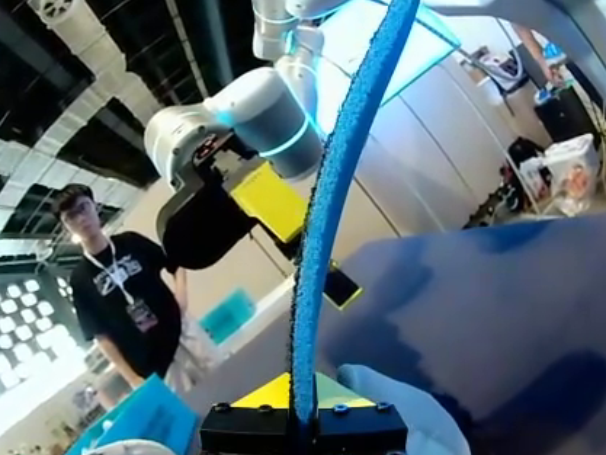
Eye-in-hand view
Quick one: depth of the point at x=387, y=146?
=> 7 ft
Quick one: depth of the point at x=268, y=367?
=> 2 ft
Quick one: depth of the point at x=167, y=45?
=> 12 ft
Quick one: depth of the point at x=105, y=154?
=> 16 ft
